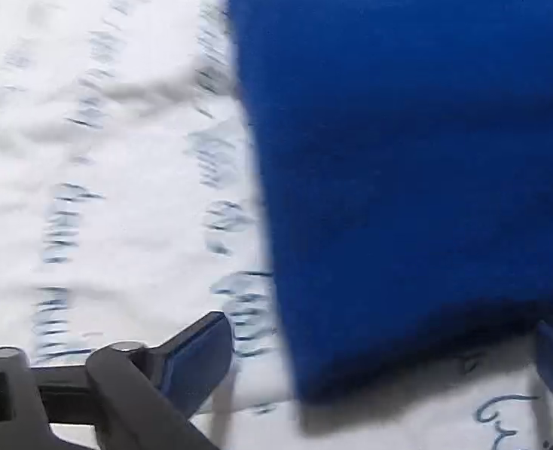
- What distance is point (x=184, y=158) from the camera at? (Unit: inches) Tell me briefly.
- Roughly 9.2 in from the viewpoint.
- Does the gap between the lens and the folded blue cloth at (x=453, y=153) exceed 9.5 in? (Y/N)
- N.
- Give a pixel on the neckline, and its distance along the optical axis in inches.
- The camera can't see the neckline from here.
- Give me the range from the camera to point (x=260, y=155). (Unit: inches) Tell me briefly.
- 7.8 in or so.
